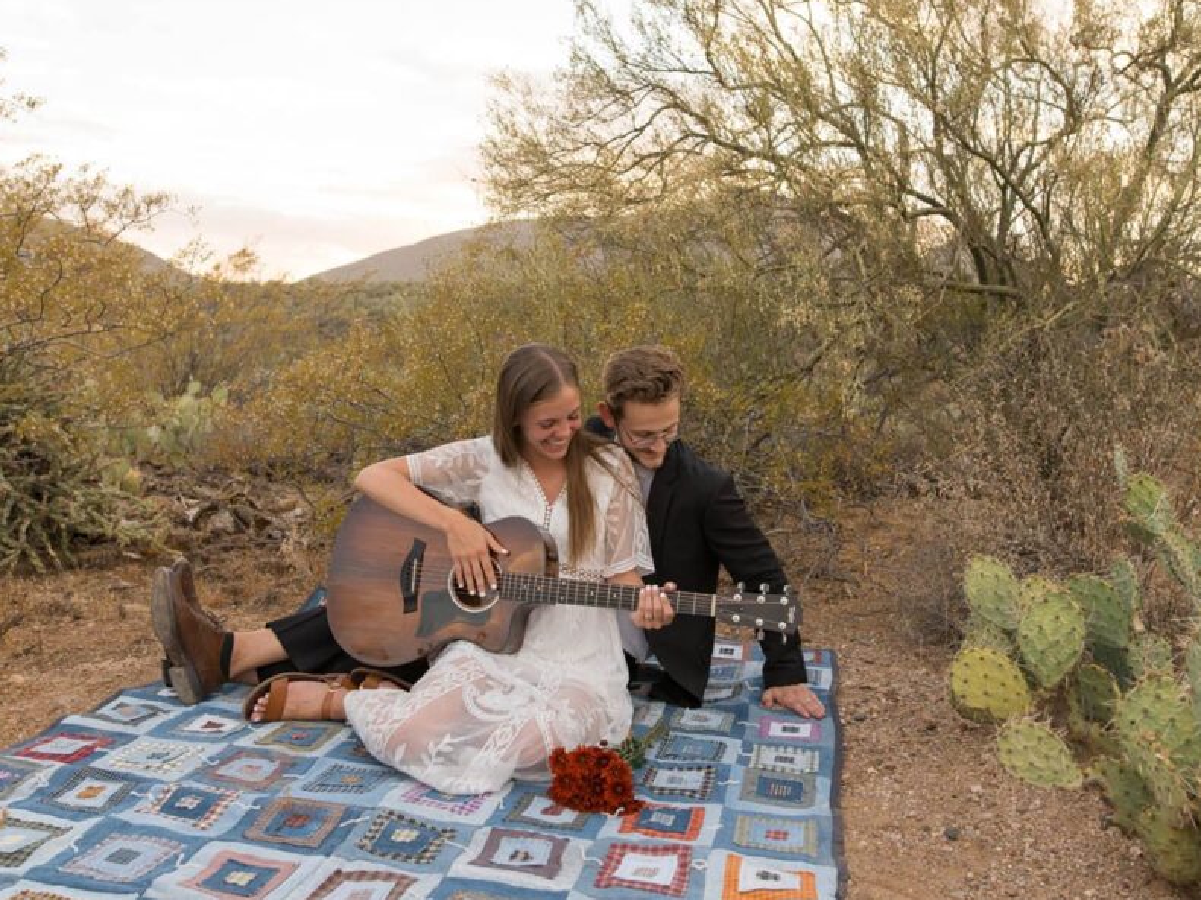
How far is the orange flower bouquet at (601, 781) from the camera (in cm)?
315.4
